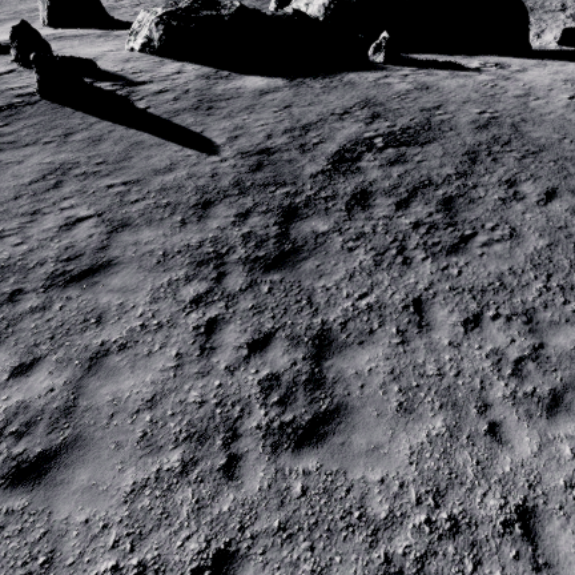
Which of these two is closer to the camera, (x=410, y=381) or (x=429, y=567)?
(x=429, y=567)

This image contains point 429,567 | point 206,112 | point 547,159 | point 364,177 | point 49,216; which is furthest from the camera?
point 206,112

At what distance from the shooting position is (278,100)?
16.0m

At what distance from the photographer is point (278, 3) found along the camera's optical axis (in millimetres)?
34041

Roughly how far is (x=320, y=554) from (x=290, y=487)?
3.05ft

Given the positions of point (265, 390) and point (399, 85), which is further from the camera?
point (399, 85)

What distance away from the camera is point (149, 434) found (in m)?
6.44

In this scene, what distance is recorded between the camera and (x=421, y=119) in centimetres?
1508

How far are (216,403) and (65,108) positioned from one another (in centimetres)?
1293

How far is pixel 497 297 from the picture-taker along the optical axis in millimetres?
8759

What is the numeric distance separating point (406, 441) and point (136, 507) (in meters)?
4.05

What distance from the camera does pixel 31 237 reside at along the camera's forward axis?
32.3 ft

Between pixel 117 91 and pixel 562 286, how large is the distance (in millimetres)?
15656

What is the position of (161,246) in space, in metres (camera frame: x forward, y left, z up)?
(9.74, 2.86, 0.89)

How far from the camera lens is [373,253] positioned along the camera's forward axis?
973 cm

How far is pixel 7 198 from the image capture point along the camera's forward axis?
10885 millimetres

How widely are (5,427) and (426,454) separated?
21.4 ft

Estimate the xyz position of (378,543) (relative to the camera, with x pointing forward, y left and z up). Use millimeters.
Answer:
(5338, -1188, -3354)

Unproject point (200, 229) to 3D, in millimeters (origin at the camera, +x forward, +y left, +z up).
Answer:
(10236, 2081, 1340)

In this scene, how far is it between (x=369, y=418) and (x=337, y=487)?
127cm

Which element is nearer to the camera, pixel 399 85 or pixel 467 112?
pixel 467 112

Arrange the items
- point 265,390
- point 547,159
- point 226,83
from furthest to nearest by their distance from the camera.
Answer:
point 226,83
point 547,159
point 265,390

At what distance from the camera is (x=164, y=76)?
17.9 metres
